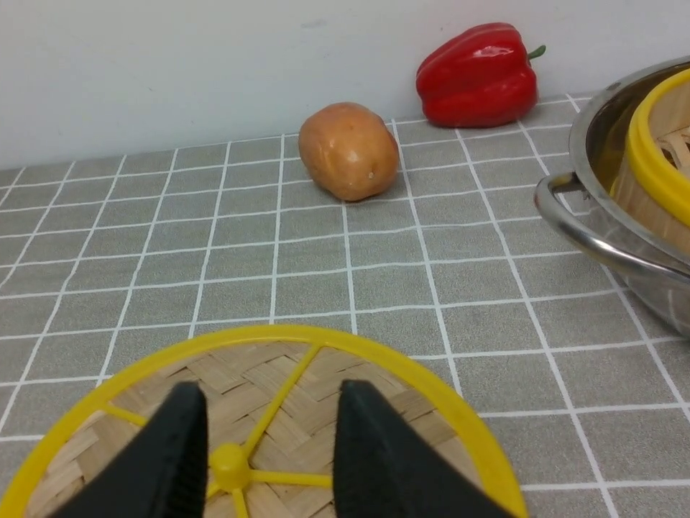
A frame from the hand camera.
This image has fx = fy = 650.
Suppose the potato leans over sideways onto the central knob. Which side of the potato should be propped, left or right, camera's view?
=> Left.
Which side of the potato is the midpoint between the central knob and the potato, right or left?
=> Left.
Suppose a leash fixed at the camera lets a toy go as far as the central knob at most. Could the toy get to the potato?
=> No.
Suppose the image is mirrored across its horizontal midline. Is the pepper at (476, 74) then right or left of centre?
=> Right.
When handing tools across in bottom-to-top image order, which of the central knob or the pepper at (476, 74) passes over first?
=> The central knob.
